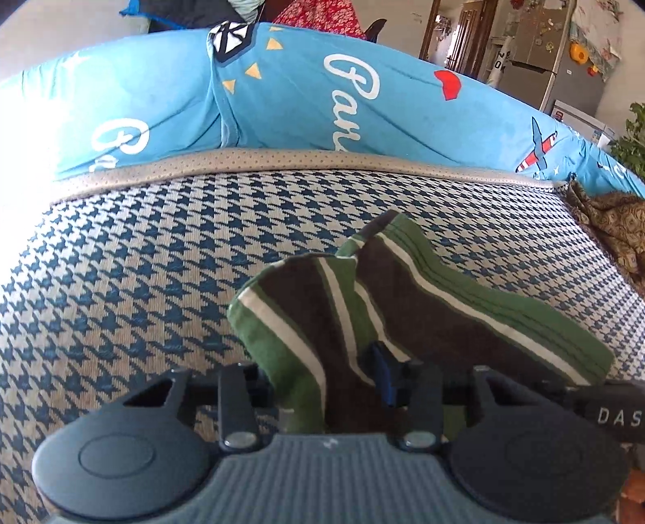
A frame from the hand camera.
Prompt: Estimate the distance between the camera and the bright blue quilt @ (x=282, y=105).
Response: The camera is 33.2 centimetres from the bright blue quilt @ (x=282, y=105).

Prompt: Estimate the distance between the camera and pixel (x=317, y=193).
Response: I'd say 31.1 centimetres.

Prompt: Pixel (x=568, y=154) is how far from the camera?
Response: The camera is 56.1 centimetres from pixel (x=568, y=154).

Prompt: is the blue-and-cream houndstooth mat @ (x=140, y=263) further away than 10 centimetres from cam
True or false?
Response: true

Prompt: What's the distance to pixel (x=94, y=226) from the camera position?
Response: I'd say 22.4 centimetres.

